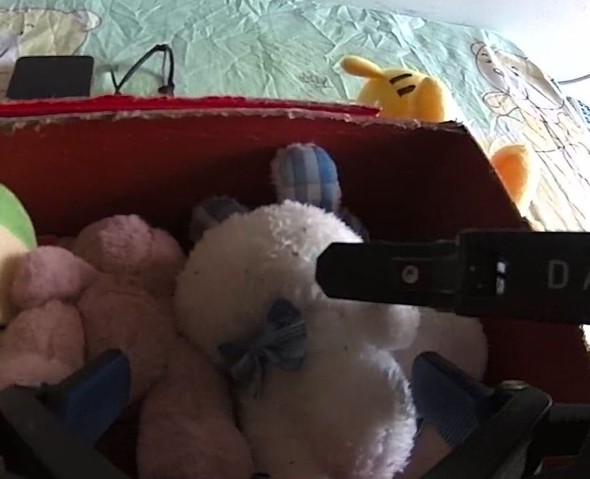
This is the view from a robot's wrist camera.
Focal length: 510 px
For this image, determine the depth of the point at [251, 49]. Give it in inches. The depth is 19 in.
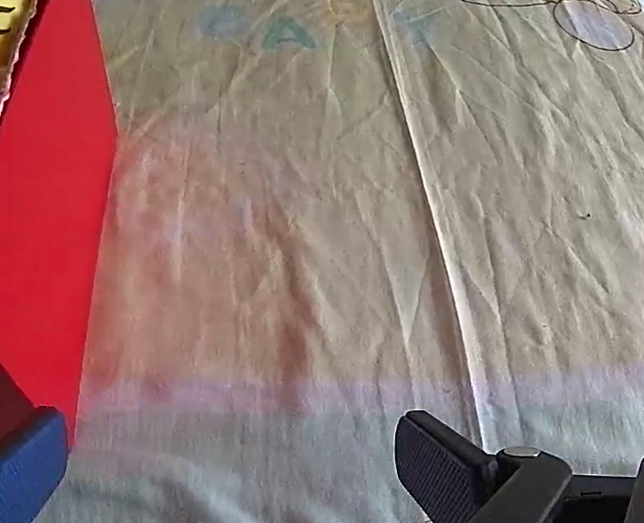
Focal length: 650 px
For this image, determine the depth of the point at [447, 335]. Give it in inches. The depth is 12 in.
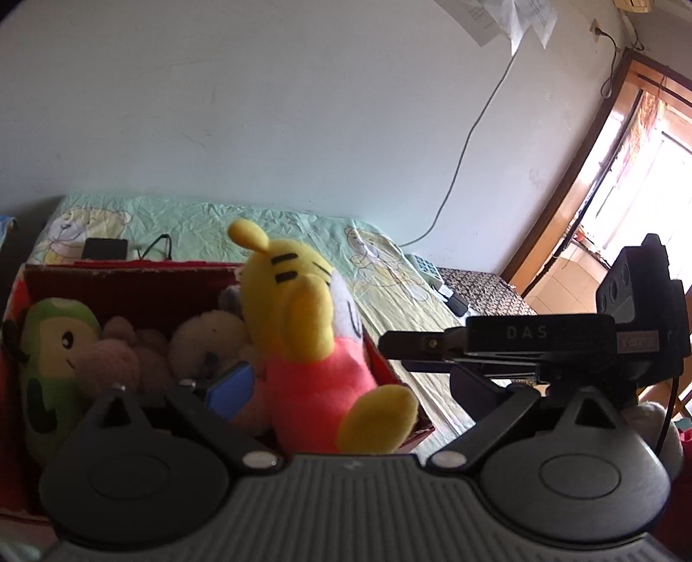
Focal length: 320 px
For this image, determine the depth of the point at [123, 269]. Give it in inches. The depth is 8 in.
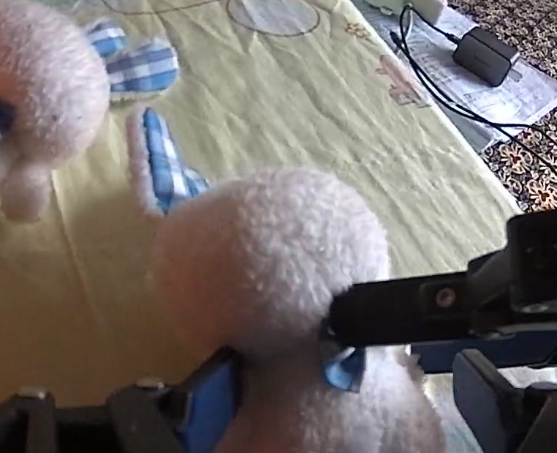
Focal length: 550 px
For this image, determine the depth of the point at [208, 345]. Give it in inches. The depth is 6 in.
